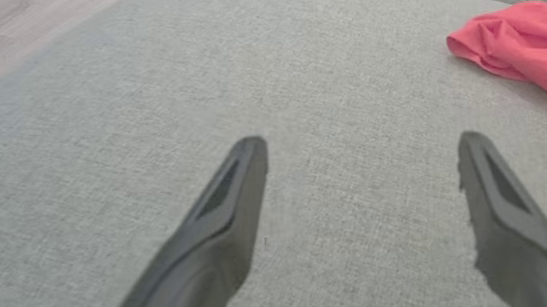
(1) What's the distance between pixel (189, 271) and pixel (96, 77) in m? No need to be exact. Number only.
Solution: 0.25
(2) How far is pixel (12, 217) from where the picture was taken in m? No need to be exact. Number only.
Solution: 0.23
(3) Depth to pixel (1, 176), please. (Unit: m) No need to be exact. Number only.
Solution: 0.25
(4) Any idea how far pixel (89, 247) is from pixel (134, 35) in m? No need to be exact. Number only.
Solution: 0.17
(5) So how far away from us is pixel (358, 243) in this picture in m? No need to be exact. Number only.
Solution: 0.22
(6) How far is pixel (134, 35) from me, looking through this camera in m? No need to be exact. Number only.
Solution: 0.34
